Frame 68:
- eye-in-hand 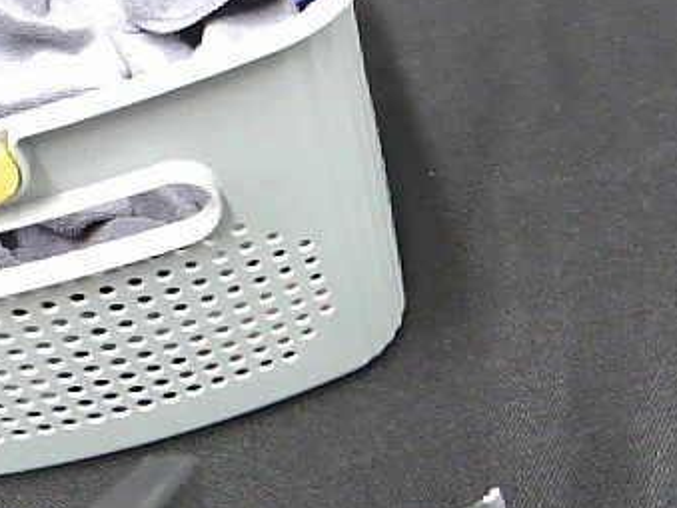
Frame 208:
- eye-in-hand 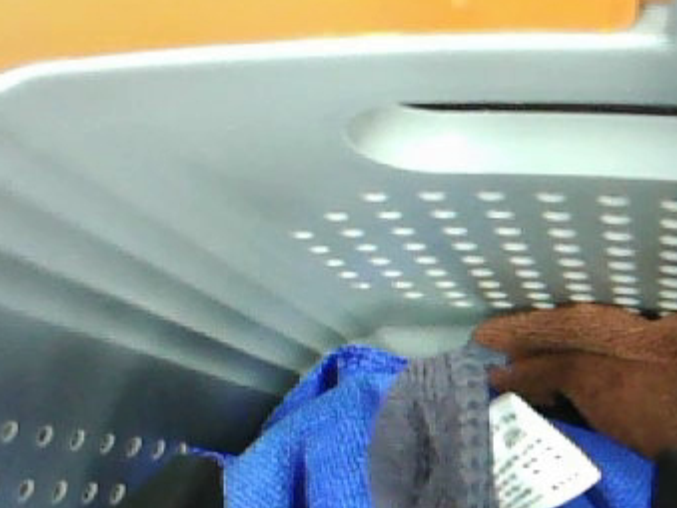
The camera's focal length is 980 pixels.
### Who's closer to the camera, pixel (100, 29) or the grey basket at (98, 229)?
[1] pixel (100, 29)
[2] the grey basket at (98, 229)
1

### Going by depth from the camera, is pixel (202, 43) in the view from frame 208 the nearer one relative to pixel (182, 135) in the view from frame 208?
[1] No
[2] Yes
2

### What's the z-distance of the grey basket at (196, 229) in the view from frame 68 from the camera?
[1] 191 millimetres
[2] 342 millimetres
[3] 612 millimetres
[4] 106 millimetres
2

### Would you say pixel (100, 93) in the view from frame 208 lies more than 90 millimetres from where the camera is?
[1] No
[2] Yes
2

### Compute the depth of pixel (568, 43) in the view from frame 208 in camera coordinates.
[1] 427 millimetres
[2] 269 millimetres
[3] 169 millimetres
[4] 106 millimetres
4

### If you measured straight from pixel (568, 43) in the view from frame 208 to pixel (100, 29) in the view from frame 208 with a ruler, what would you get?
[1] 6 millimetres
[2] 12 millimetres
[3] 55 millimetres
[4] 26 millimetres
3

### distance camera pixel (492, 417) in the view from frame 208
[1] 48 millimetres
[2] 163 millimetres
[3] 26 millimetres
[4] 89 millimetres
2

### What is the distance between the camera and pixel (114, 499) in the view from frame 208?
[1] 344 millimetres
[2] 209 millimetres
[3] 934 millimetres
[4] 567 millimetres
2

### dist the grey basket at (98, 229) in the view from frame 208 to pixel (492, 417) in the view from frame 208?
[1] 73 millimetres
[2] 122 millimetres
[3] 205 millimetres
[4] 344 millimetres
1

